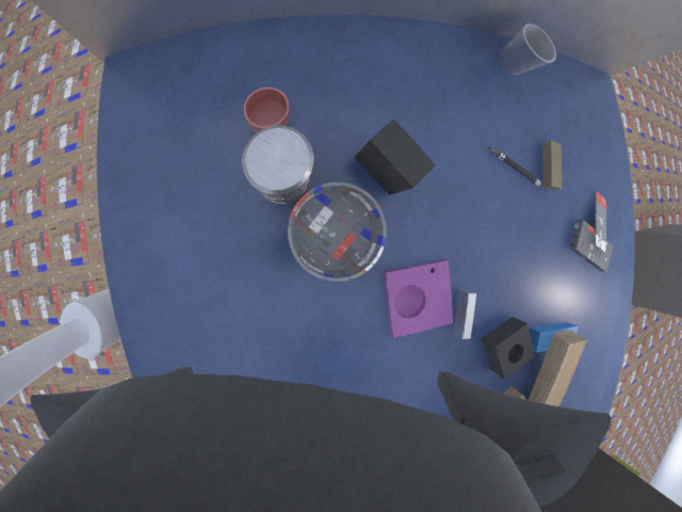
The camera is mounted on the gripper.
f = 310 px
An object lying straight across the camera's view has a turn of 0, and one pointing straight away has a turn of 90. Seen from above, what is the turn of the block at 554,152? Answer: Roughly 85 deg
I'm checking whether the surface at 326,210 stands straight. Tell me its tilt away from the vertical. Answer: Roughly 90 deg
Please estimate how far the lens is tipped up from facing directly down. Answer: Roughly 10 deg
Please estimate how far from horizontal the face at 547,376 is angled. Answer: Roughly 90 deg
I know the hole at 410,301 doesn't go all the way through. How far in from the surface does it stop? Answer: Roughly 12 mm
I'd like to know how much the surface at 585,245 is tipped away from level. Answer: Roughly 0 deg
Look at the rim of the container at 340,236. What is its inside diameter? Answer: Roughly 107 mm
